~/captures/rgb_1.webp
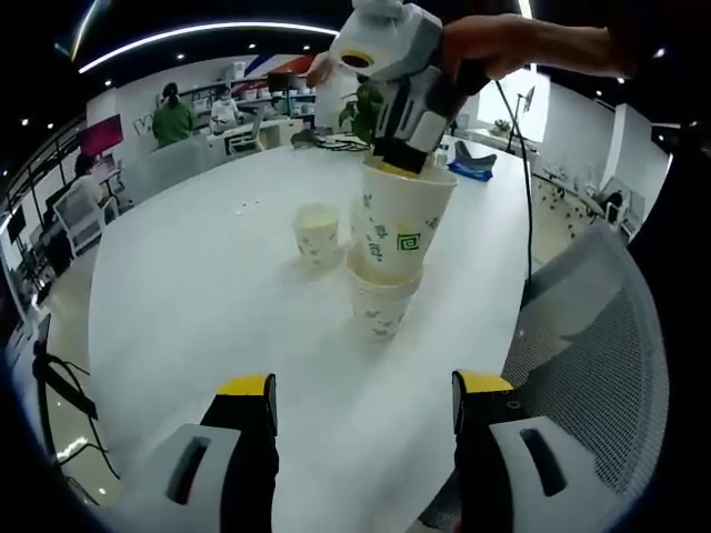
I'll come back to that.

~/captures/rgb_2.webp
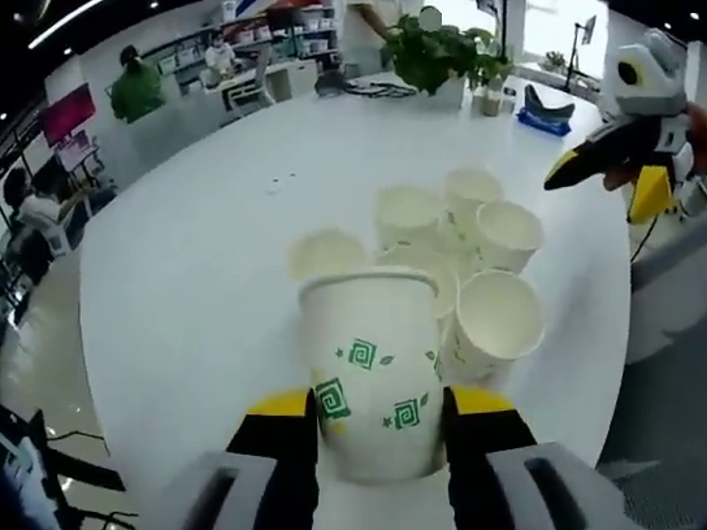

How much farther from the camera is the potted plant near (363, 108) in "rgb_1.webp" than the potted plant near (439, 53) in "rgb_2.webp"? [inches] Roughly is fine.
6 in
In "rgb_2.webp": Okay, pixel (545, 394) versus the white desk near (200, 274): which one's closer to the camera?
Pixel (545, 394)
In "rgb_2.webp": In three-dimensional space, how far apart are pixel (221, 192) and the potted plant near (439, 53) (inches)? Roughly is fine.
25 in
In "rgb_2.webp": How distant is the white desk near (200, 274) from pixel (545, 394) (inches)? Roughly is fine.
17 in
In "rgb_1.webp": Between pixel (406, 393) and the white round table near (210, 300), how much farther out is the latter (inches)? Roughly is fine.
3 in
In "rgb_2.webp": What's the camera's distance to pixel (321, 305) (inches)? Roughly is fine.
4 in
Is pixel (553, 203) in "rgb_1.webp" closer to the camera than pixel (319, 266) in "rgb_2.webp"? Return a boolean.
False
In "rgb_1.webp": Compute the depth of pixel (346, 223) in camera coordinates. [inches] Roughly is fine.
18 in
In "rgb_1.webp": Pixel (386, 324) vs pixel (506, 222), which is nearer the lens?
Pixel (386, 324)
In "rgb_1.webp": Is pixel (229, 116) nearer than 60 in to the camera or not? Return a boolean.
False
